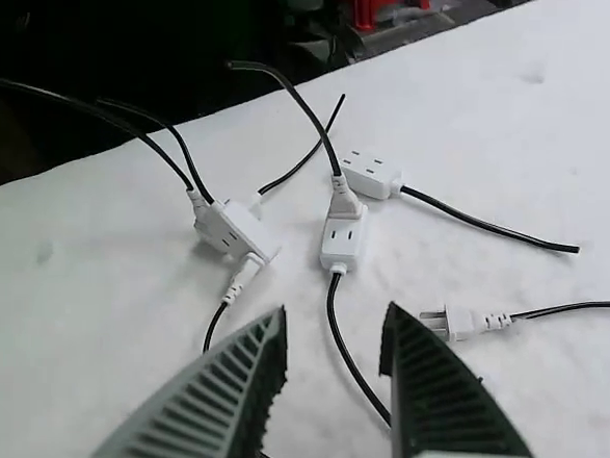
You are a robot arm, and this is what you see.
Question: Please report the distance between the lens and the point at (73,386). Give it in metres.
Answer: ~0.312 m

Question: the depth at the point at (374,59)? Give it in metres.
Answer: ~0.503 m

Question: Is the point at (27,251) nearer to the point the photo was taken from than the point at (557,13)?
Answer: Yes

